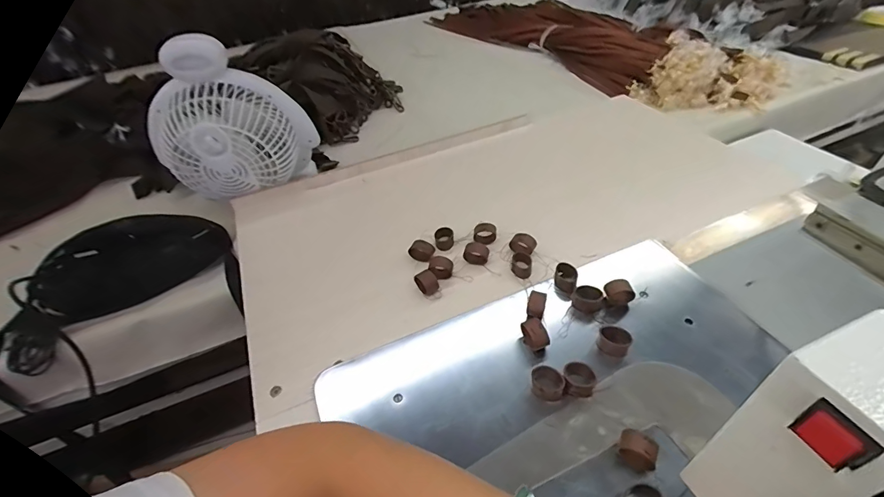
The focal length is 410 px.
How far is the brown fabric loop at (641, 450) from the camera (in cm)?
34.7
